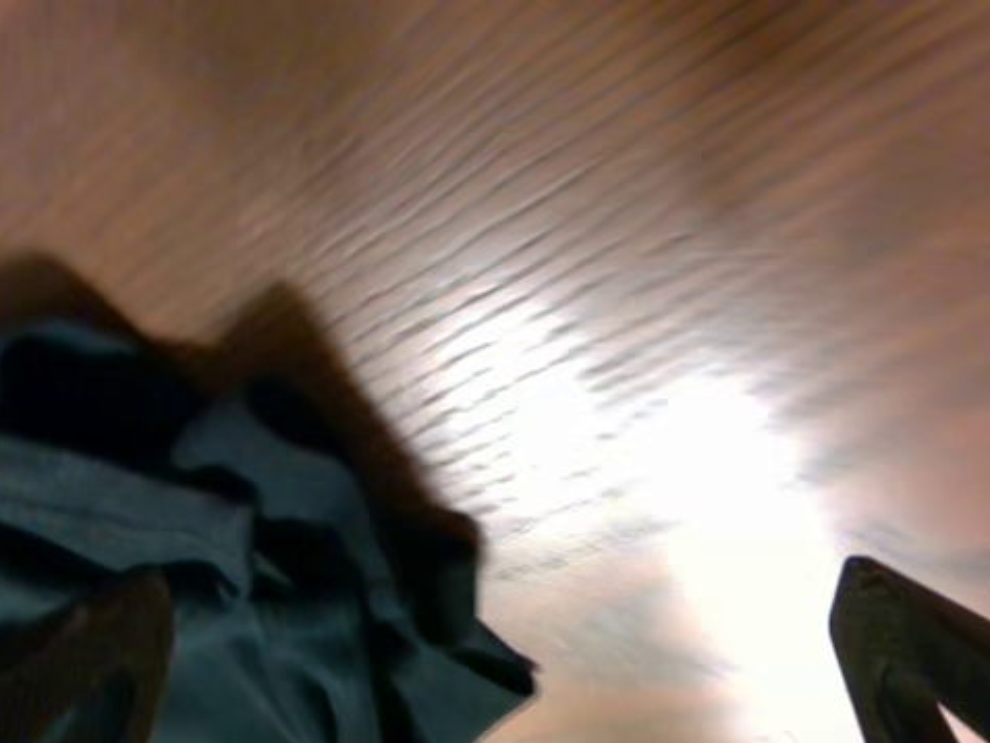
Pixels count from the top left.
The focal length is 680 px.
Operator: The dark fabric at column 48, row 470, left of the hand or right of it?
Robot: left
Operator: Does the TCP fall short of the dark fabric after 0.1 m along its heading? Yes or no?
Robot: no
